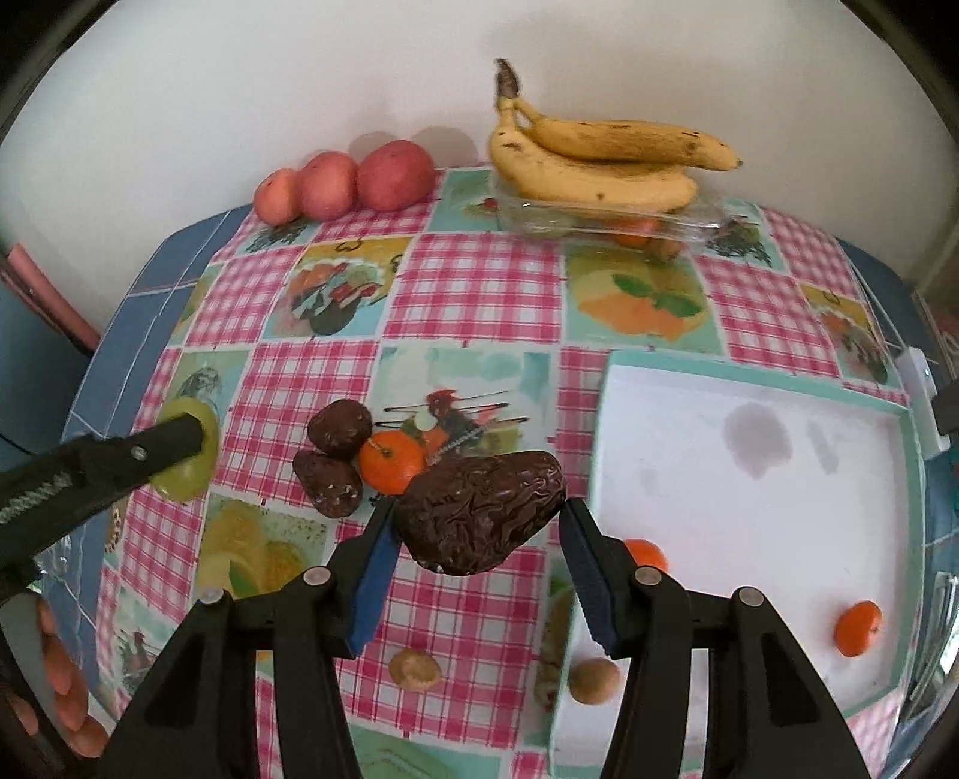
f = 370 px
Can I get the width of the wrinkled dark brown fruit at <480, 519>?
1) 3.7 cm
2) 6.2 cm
1) 3.7 cm

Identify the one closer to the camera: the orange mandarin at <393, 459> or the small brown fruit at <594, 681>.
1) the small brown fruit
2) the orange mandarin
1) the small brown fruit

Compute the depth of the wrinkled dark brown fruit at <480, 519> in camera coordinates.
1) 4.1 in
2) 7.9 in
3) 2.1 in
1) 4.1 in

